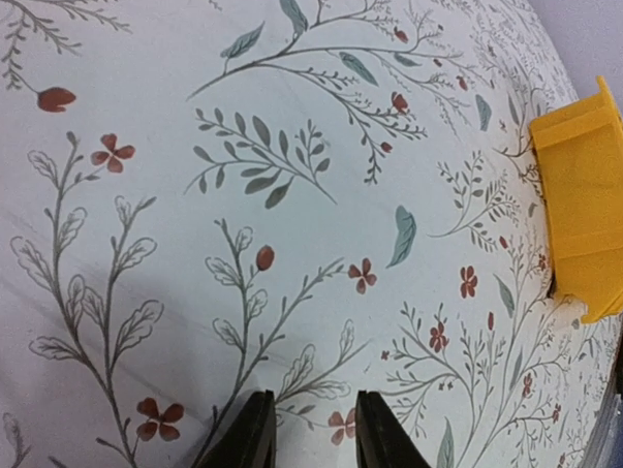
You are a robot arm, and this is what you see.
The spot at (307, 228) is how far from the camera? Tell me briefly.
Looks like 11.8 cm.

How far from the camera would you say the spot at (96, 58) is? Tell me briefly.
Depth: 8.8 cm.

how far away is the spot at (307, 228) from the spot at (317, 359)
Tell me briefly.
Close to 4.3 cm.

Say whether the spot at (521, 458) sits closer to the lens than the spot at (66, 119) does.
nope

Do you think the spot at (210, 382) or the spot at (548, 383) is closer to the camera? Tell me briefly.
The spot at (210, 382).

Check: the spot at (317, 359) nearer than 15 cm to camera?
yep

